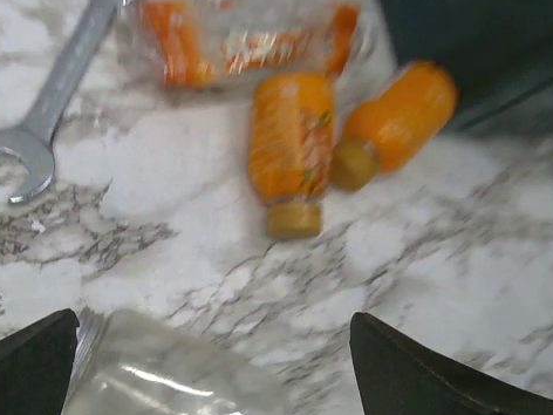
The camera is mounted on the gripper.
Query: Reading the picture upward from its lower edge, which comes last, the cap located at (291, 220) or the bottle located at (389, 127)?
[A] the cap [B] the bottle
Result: [B] the bottle
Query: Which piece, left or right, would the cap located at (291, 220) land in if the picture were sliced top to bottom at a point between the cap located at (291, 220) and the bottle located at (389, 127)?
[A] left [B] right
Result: [A] left
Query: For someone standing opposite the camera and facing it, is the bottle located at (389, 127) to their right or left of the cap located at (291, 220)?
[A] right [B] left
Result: [B] left
